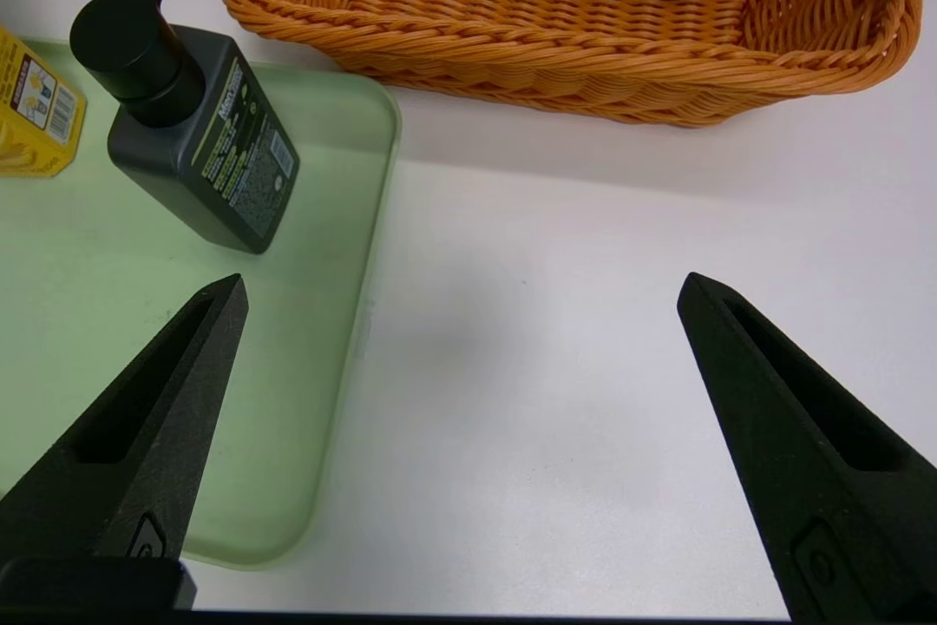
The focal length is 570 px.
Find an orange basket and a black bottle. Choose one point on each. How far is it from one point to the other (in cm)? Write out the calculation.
Orange basket: at (664, 62), depth ≈ 22.8 cm
Black bottle: at (197, 140), depth ≈ 21.9 cm
Gap in the image plane ≈ 19.0 cm
Depth gap = 22.8 − 21.9 = 0.9 cm
Distance = √(gap in the image plane² + depth gap²) = √(19.0² + 0.9²) = 19.0 cm
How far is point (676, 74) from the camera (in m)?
0.228
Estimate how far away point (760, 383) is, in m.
0.087
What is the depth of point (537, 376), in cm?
28.7
